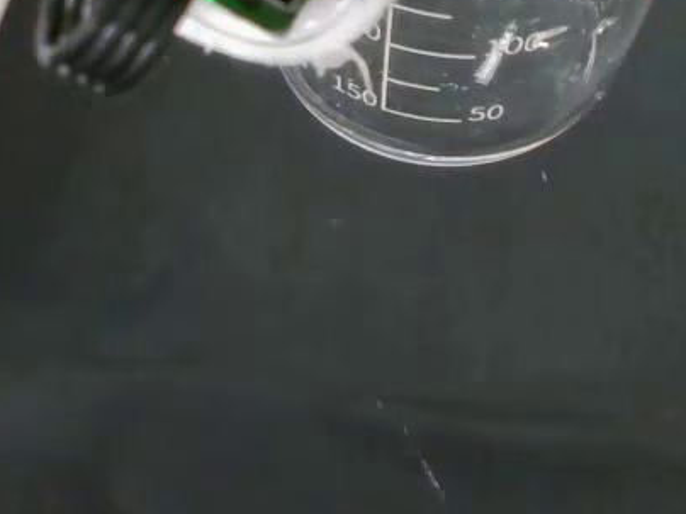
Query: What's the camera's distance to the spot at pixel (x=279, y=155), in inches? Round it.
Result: About 10 in
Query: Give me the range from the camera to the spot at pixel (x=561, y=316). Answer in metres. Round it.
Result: About 0.24 m
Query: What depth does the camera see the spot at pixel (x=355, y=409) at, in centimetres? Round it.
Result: About 22 cm
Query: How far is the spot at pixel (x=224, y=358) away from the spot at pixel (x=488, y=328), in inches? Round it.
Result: About 2 in
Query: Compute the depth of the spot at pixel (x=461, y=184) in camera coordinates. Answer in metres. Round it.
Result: About 0.26 m
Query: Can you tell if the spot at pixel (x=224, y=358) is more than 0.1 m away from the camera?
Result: Yes
